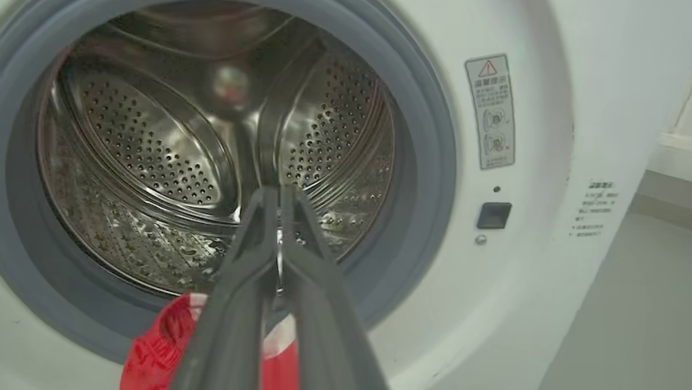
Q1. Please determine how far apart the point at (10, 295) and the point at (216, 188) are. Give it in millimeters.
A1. The actual distance between the point at (10, 295) and the point at (216, 188) is close to 420 millimeters.

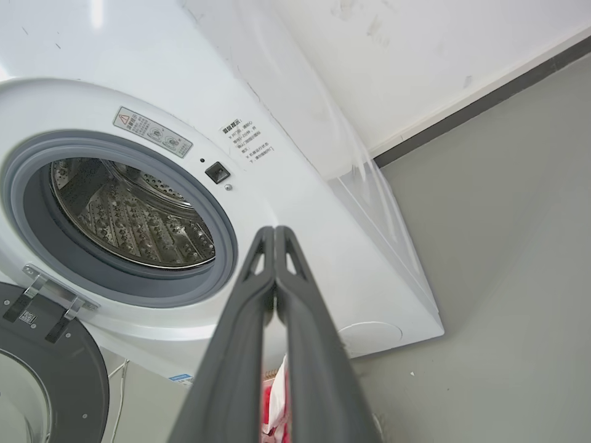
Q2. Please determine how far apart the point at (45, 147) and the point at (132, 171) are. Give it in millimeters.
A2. The actual distance between the point at (45, 147) and the point at (132, 171) is close to 512 millimeters.

